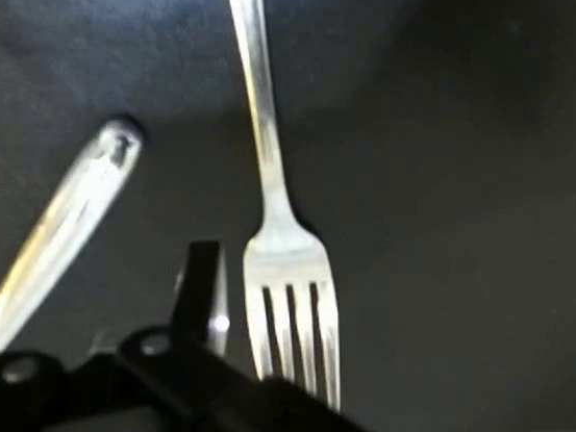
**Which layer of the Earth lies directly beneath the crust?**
The mantle.

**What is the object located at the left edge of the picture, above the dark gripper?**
It appears to be the rounded, shiny metal handle of a utensil.

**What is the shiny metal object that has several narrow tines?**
It is a fork.

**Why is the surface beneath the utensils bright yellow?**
The surface is dark, not yellow.

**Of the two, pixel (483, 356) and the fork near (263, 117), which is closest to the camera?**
The fork near (263, 117)

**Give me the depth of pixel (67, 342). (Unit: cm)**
Roughly 22.2 centimetres

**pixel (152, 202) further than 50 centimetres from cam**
No

